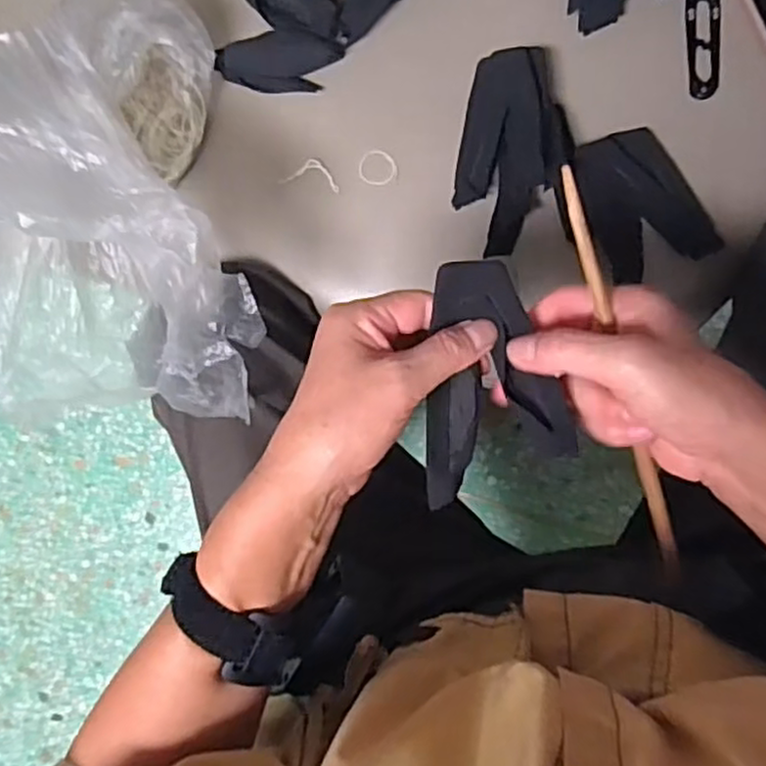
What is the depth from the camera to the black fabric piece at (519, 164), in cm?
52.5
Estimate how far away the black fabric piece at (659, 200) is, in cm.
50.8
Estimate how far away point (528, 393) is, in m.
0.335
